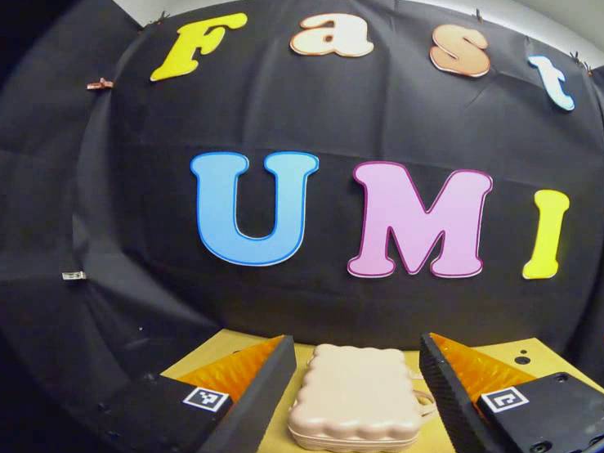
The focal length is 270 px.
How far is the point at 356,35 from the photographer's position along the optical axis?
0.567 metres

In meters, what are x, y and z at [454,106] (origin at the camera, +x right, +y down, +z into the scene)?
(0.397, -0.377, 0.553)

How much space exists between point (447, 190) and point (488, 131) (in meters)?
0.246

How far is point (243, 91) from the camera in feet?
2.149

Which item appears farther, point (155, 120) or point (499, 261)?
point (155, 120)

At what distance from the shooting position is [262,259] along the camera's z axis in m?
0.652

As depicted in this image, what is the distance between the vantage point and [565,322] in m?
0.497

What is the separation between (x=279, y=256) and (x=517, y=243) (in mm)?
654

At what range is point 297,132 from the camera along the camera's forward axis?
62.8 centimetres

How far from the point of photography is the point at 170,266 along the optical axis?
730mm

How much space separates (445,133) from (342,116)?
0.276 metres

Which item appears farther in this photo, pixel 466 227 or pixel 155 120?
pixel 155 120

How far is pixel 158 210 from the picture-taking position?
72.3cm

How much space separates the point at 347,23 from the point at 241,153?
0.569m

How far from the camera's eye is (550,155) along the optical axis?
49.4 cm

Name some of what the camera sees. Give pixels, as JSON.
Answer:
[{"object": "small pale pink suitcase", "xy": [353, 398]}]

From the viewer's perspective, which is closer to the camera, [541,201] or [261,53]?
[541,201]

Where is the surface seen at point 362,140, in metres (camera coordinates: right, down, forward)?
(0.141, -0.240, 0.593)
